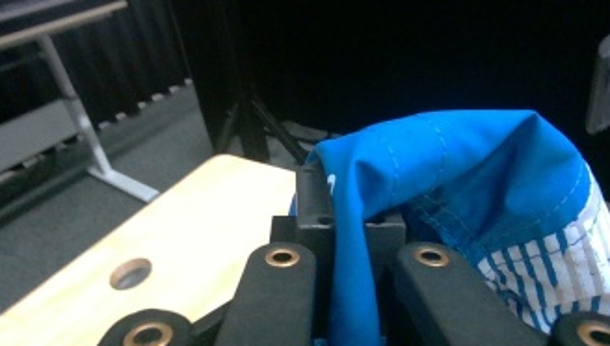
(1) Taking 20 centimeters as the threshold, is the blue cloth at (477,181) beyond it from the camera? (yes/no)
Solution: No.
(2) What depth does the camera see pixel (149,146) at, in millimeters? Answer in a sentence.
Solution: Pixel (149,146) appears at a camera distance of 2017 millimeters.
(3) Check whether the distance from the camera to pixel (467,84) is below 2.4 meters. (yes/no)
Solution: Yes.
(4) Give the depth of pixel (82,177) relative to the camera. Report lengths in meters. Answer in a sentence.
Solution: The depth of pixel (82,177) is 1.852 meters.
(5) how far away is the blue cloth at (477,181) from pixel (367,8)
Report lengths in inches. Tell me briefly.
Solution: Straight-line distance, pixel (367,8) to the blue cloth at (477,181): 51.2 inches.
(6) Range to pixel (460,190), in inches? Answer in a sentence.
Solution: Pixel (460,190) is at a depth of 4.2 inches.
